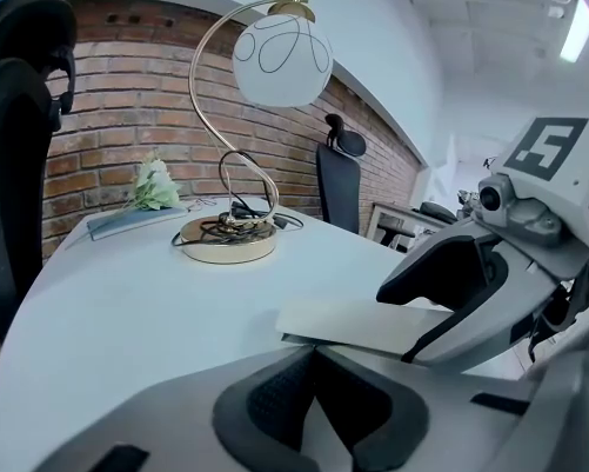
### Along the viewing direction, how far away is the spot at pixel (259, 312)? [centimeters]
roughly 15.3 centimetres

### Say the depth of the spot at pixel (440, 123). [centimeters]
roughly 201.2 centimetres

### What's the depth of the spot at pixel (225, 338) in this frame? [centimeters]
roughly 12.1 centimetres

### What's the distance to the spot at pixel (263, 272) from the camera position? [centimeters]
roughly 21.9 centimetres

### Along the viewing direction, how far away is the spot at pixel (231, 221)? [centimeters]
roughly 27.5 centimetres

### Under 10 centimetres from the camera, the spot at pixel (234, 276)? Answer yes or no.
no

